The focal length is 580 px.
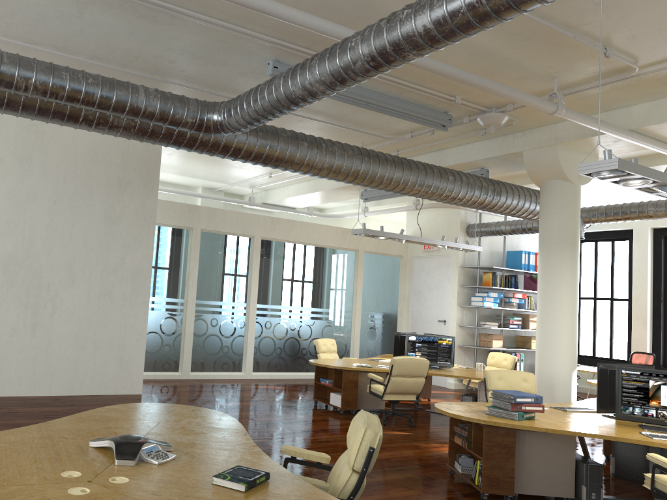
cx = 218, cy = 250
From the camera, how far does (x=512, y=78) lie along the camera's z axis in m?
6.69

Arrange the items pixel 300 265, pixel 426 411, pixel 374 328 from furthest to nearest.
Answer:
pixel 374 328 > pixel 300 265 > pixel 426 411

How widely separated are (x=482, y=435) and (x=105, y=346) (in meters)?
5.67

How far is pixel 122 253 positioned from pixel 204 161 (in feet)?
11.1

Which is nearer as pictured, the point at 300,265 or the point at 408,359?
the point at 408,359

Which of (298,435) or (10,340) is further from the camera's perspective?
(10,340)

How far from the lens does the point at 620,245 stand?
61.1 feet

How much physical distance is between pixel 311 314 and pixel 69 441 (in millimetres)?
10106

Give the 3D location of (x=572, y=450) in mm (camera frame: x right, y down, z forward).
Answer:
(3271, 1856, 5335)

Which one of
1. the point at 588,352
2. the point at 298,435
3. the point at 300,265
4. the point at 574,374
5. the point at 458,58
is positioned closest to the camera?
the point at 458,58

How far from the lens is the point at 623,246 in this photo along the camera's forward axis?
18.6 m

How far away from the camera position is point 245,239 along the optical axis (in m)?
12.4

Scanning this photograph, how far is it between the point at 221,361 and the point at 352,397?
3624mm

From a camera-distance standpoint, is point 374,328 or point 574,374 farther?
point 374,328

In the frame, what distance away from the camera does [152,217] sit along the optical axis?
31.7 feet

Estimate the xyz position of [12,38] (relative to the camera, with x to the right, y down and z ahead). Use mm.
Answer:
(-2353, -2413, 6595)

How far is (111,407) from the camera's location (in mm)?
4578

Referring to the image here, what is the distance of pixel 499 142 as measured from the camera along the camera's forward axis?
29.0 feet

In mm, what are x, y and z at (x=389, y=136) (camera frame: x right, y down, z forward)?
(2747, -1825, 9275)

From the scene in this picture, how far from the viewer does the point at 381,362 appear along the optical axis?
32.9 ft

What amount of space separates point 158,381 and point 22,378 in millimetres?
3043

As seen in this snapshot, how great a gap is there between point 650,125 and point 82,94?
6.77 m

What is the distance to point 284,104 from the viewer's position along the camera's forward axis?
5.07 metres
